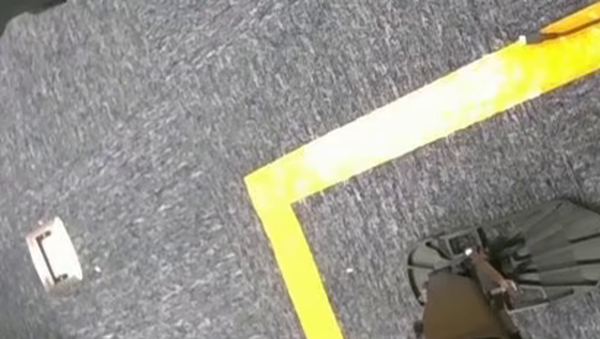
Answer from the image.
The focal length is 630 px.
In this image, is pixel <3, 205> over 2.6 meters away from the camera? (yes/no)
No.
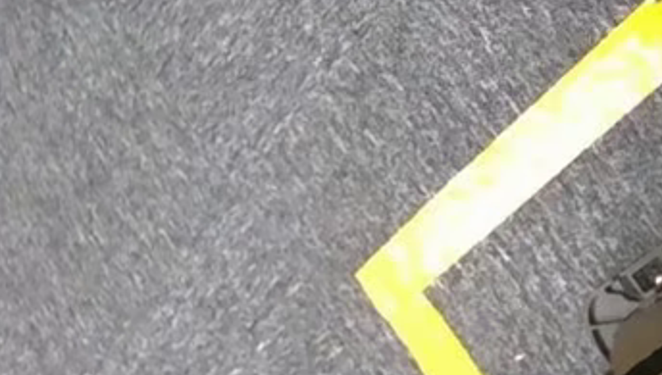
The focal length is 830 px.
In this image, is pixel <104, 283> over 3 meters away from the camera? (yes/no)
No.
